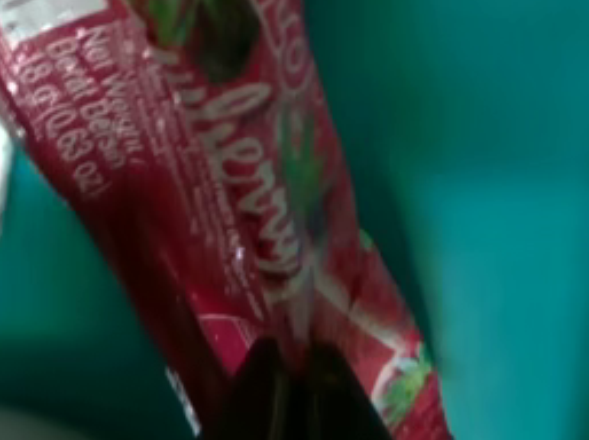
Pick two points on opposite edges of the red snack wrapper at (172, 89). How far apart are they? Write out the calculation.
Real span ≈ 3.6 cm
Endpoints: (25, 141), (306, 43)
Apparent span = √((306 − 25)² + (141 − 43)²) = 298 px
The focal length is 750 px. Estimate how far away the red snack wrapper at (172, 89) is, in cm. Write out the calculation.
Depth = focal length × real span ÷ apparent span = 750 × 3.6 ÷ 298 = 9.1 cm
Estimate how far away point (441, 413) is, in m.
0.12
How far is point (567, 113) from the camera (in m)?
0.11
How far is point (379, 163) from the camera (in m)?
0.12
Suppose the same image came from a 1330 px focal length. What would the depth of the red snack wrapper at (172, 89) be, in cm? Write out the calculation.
Depth = focal length × real span ÷ apparent span = 1330 × 3.6 ÷ 298 = 16.1 cm
